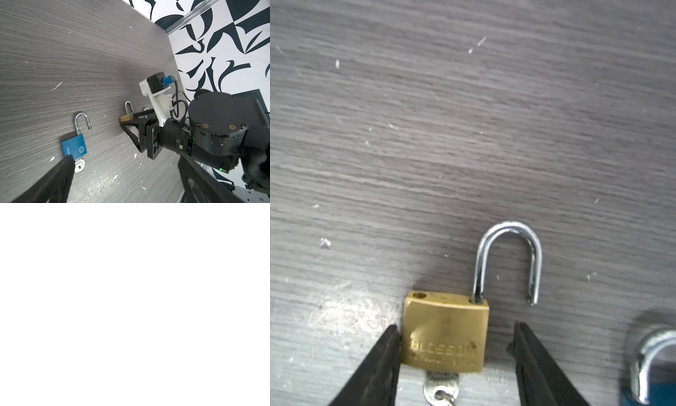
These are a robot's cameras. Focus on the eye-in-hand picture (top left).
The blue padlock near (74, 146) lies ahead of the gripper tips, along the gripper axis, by 7.8 centimetres.
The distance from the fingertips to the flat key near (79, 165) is 14.7 centimetres.
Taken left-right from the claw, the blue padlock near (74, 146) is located 8.6 centimetres left.
